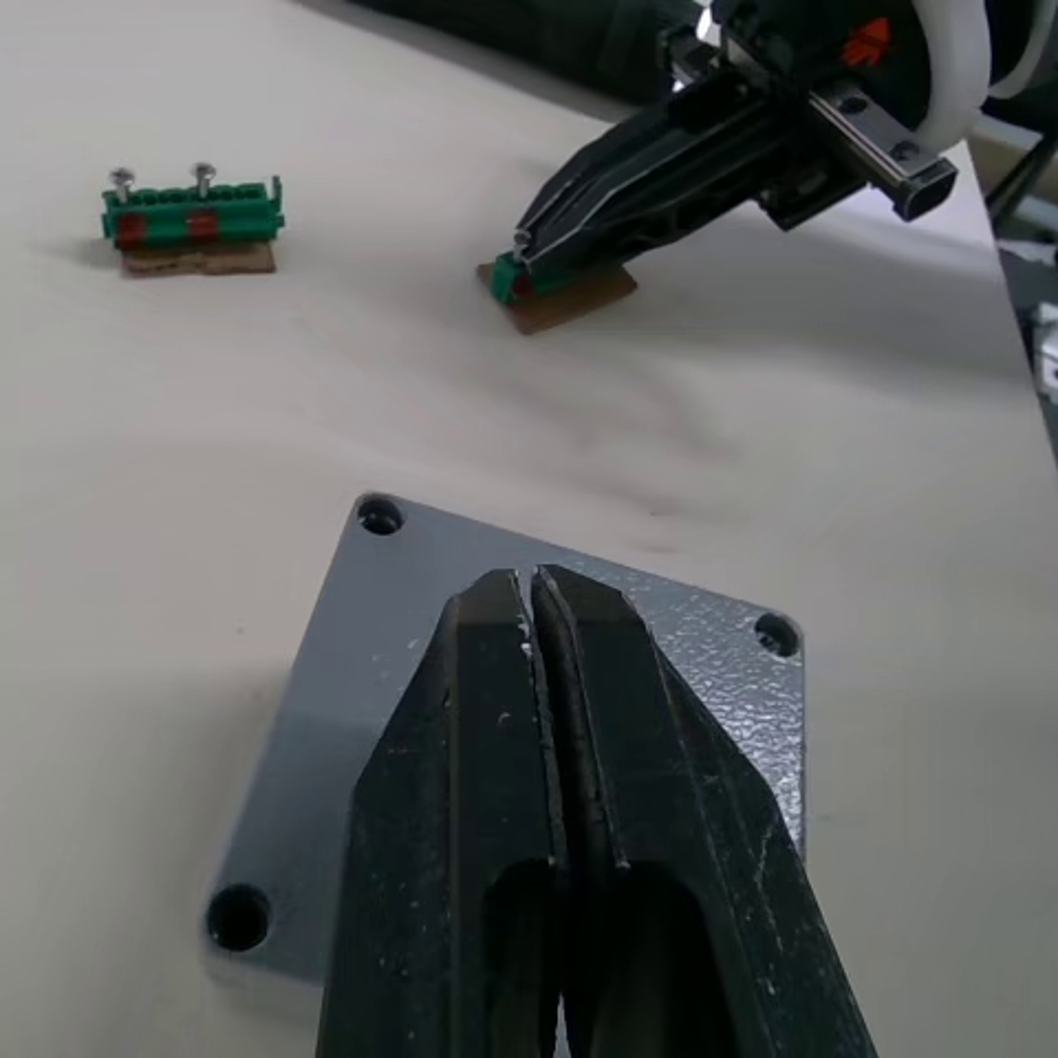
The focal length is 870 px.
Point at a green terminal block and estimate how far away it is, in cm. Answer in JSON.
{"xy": [175, 219], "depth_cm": 23.4}
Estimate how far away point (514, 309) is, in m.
0.256
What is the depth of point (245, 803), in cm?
11.2
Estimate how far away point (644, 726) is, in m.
0.066
